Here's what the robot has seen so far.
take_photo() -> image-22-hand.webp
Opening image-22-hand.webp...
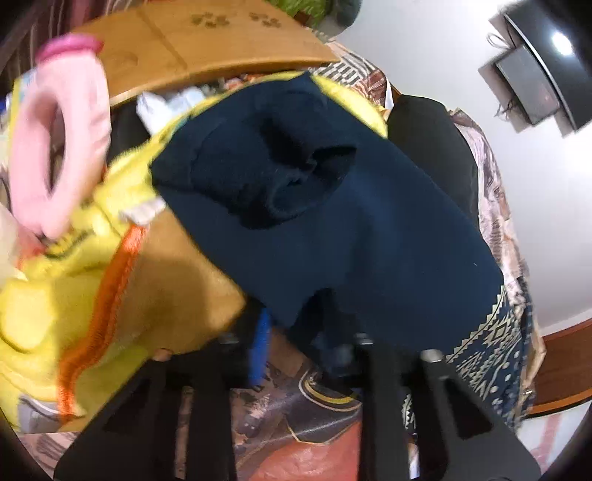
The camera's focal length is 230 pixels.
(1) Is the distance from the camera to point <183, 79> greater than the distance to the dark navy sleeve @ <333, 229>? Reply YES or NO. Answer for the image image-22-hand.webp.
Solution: YES
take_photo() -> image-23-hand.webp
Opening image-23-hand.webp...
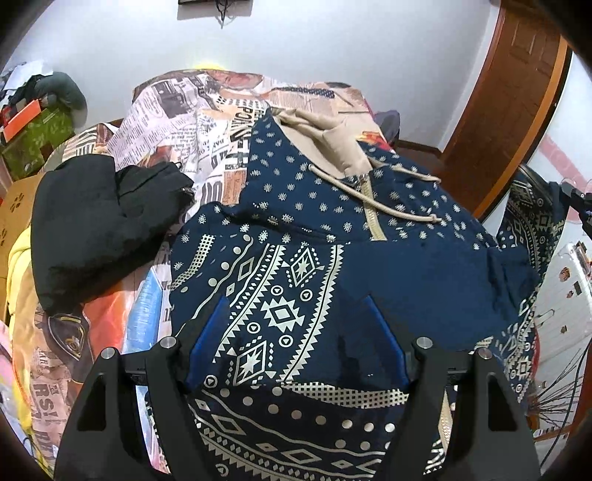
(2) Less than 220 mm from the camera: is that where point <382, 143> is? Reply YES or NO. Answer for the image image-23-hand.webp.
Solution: NO
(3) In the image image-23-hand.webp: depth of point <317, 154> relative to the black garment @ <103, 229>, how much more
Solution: 134 mm
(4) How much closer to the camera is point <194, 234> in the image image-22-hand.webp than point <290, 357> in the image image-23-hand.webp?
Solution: 66 mm
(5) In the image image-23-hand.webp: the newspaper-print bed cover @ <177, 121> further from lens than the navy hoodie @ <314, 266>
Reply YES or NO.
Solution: YES
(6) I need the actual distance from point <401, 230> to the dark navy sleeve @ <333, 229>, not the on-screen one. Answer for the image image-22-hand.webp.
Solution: 37 mm
